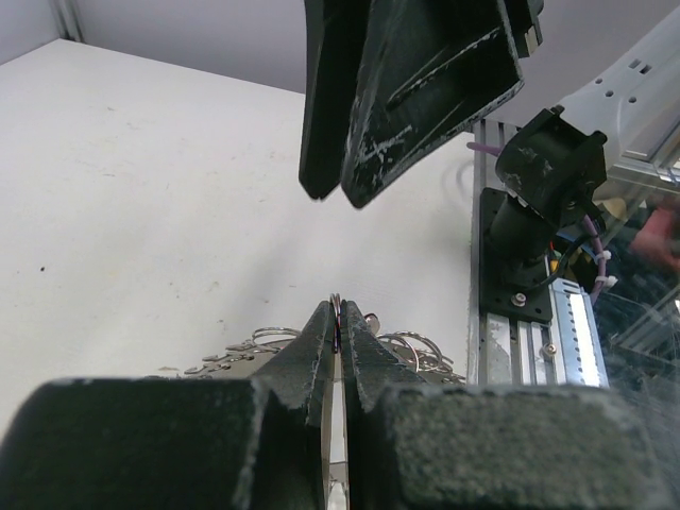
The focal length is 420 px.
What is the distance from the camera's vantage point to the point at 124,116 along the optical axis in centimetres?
55.4

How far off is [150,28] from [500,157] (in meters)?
0.64

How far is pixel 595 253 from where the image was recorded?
47.7cm

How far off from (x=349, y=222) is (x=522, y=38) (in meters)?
0.32

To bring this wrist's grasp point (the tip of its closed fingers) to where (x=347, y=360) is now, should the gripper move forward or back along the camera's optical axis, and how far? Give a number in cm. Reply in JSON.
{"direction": "back", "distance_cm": 5.8}

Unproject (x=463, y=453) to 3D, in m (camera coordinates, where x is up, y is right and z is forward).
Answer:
(-0.014, 0.009, 0.031)

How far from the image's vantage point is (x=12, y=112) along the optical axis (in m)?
0.53

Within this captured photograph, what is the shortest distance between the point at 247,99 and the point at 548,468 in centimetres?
66.6

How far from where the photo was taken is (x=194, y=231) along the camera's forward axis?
0.42 metres

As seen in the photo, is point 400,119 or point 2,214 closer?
point 400,119

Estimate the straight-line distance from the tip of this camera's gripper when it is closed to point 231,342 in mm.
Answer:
221

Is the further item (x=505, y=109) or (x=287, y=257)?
(x=505, y=109)

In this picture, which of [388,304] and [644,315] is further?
[644,315]

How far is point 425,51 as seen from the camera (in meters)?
0.15

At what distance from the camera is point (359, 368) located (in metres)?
0.09

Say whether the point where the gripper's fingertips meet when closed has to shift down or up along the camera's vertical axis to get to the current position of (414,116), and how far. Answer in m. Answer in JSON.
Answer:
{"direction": "up", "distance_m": 0.070}

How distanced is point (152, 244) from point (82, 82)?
36.8 cm

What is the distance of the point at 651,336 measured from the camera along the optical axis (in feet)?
1.34

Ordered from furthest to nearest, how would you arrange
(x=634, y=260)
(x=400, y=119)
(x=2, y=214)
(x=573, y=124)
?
(x=634, y=260) > (x=2, y=214) > (x=573, y=124) > (x=400, y=119)

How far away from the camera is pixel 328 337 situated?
0.354ft

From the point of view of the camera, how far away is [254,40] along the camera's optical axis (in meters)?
0.68

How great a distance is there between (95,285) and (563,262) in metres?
0.45

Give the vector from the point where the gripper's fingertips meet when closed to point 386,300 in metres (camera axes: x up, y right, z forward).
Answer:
(-0.021, 0.043, 0.247)

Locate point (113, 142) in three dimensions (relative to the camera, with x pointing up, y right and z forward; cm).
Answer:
(14.4, -28.1, 51.1)

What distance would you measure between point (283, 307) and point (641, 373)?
1.090 feet

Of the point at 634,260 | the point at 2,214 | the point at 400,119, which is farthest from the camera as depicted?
the point at 634,260

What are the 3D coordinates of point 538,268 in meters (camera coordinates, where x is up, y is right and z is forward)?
(-0.010, 0.209, 0.438)
